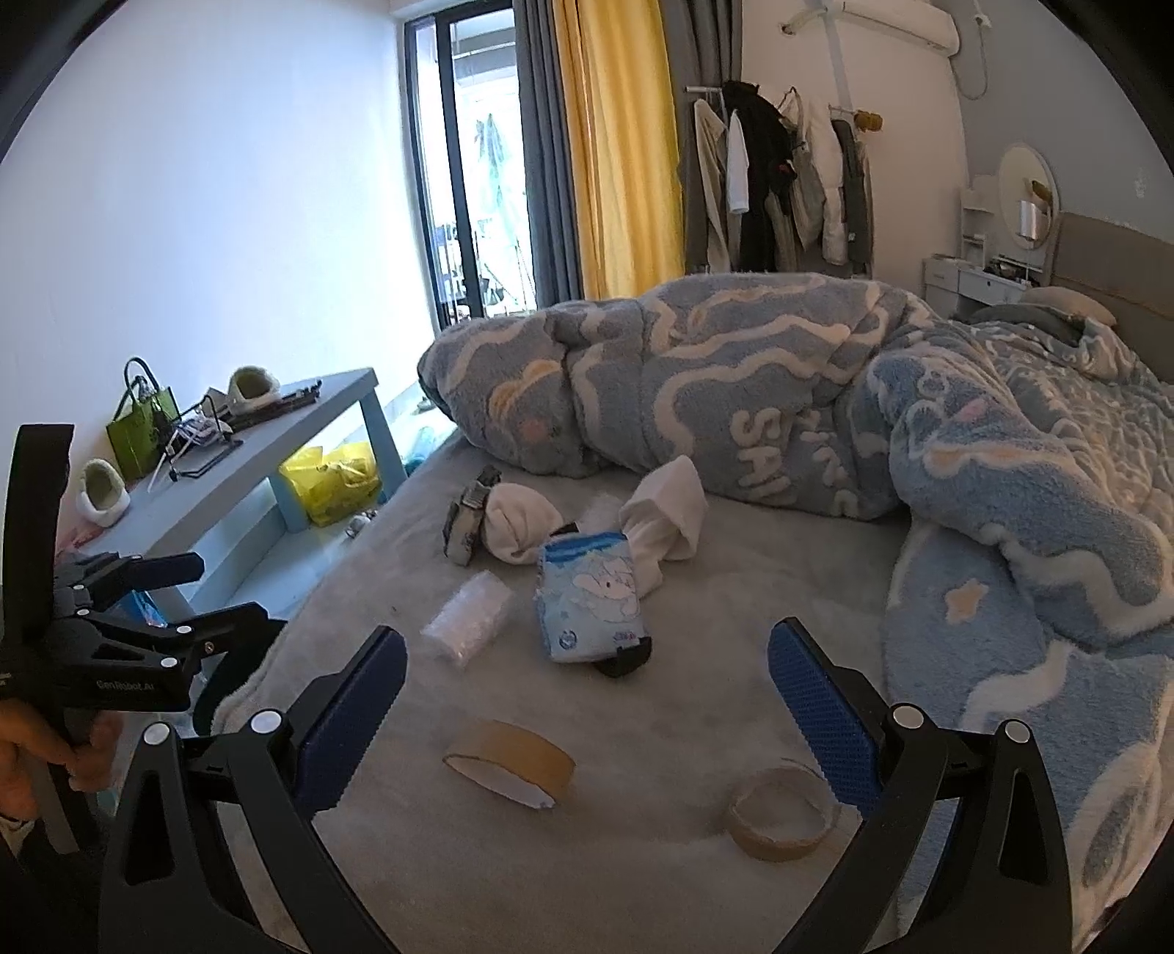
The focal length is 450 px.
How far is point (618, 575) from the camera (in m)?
0.259
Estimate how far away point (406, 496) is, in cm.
44.0
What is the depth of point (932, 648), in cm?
18.3
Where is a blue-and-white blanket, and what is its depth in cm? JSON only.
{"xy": [808, 392], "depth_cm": 38.4}
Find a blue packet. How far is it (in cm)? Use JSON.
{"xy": [588, 604], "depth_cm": 24.8}
